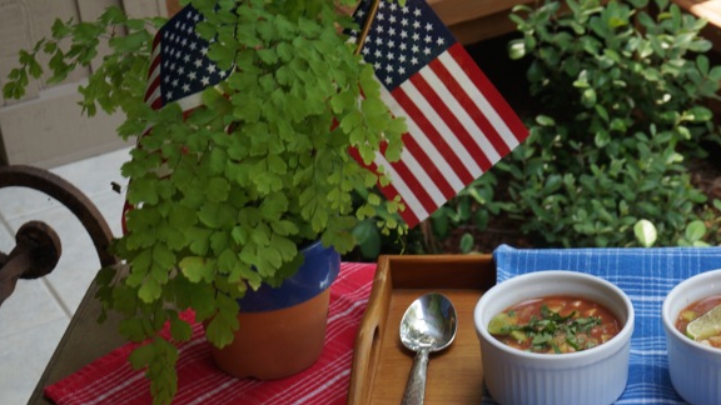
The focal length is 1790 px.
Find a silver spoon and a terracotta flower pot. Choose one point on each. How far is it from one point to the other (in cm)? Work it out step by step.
Silver spoon: at (422, 341), depth: about 137.3 cm
Terracotta flower pot: at (283, 321), depth: about 134.8 cm
Gap in the image plane: about 10.6 cm
Depth gap = 137.3 - 134.8 = 2.5 cm
Total distance = sqrt(gap in the image plane^2 + depth gap^2) = sqrt(10.6^2 + 2.5^2) = 10.9 cm
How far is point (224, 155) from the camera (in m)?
1.184
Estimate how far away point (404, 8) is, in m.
1.466
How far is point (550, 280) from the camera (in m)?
1.336
